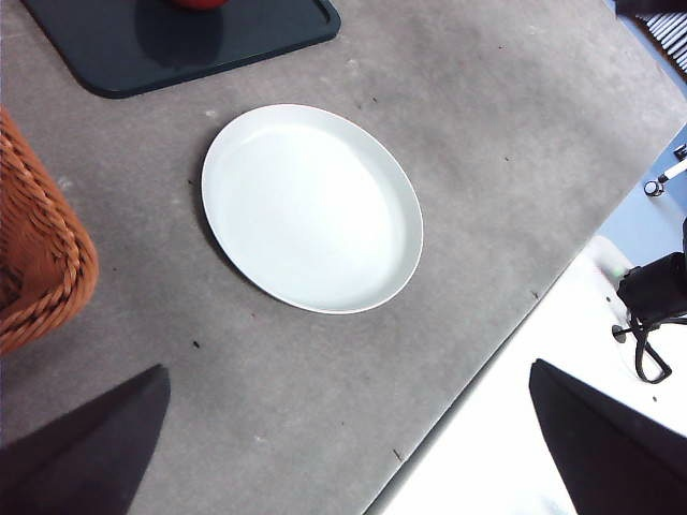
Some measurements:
the plate span across: 188 millimeters
